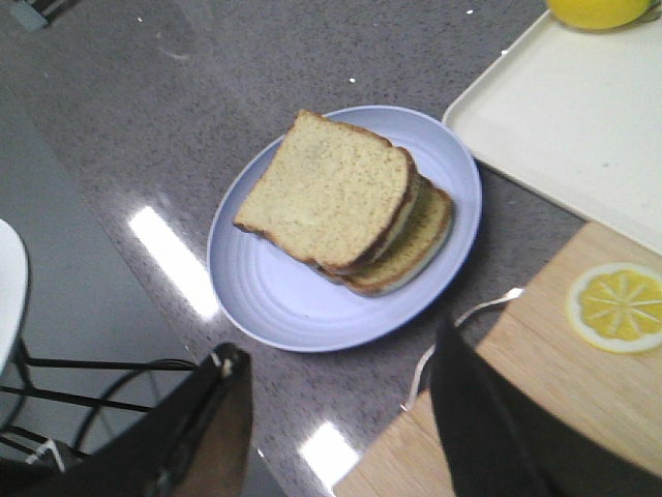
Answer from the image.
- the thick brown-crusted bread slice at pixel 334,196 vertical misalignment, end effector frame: down 32 mm
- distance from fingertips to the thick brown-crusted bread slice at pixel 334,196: 262 mm
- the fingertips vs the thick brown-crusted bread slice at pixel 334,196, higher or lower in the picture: lower
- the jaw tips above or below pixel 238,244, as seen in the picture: below
